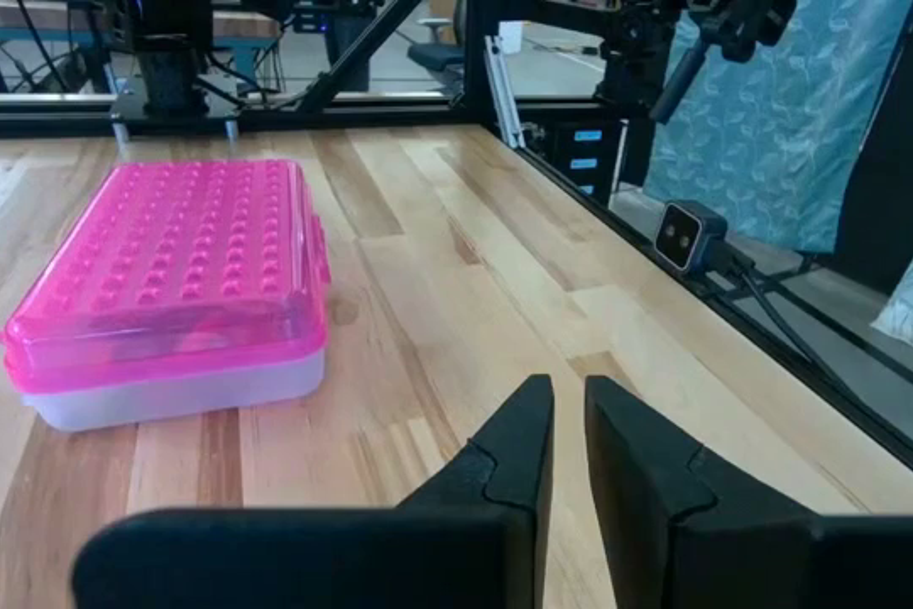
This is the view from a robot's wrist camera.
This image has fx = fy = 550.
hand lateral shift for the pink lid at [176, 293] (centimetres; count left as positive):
+17.1
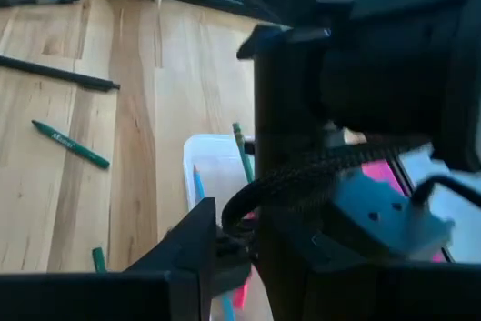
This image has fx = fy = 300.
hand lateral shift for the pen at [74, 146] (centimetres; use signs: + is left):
+13.9
